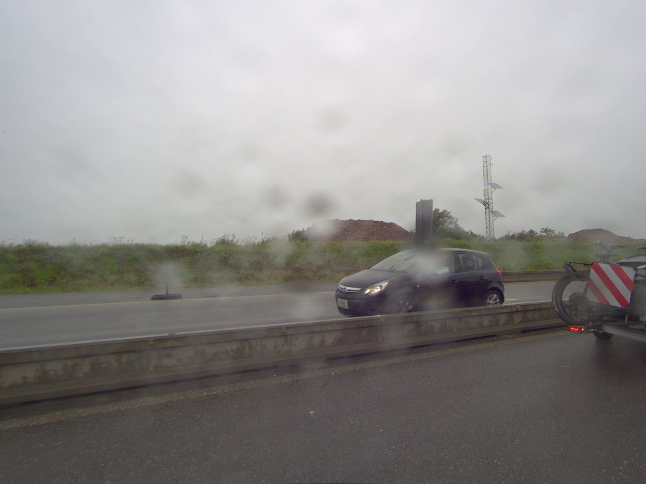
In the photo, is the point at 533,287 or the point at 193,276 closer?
the point at 533,287

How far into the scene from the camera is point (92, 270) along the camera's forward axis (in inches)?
682

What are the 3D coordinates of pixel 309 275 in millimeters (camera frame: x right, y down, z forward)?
(-670, 1673, 20683)

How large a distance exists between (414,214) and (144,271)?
12.5 m

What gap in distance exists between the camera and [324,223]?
3795 cm

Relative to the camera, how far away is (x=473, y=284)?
5.45 meters

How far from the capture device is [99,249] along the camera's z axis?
18792 millimetres

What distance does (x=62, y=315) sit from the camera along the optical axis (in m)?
8.08

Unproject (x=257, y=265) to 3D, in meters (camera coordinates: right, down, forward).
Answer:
(-3.42, 1.18, 20.96)

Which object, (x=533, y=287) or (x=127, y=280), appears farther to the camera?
(x=127, y=280)

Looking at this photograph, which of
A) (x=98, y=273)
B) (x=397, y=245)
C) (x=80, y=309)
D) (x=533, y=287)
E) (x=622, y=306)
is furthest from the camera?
(x=397, y=245)

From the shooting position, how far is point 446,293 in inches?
312

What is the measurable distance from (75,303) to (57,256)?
984 cm

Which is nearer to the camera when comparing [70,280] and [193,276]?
[70,280]

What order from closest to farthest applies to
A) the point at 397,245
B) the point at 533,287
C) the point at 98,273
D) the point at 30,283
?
the point at 533,287, the point at 30,283, the point at 98,273, the point at 397,245

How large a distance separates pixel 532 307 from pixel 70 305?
31.1 feet

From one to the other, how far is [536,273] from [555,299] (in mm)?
379

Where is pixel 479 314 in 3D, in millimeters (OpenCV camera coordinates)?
(2671, 1193, 6676)

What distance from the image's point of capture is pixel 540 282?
5088mm

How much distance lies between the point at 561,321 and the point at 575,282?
19.9 inches

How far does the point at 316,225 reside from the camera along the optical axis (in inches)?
1465

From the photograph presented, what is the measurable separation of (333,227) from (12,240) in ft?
77.9

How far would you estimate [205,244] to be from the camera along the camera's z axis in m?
22.2
